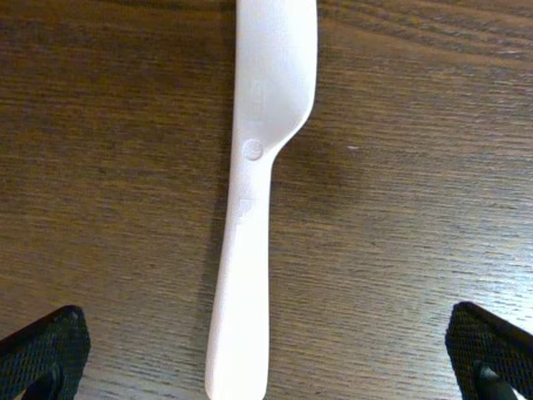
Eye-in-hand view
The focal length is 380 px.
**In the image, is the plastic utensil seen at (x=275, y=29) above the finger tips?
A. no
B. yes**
B

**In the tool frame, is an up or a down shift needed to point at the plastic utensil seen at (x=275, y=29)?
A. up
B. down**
A

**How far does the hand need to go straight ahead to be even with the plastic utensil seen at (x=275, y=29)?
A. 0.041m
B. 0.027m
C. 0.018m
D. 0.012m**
A

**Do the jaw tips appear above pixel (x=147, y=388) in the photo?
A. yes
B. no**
A

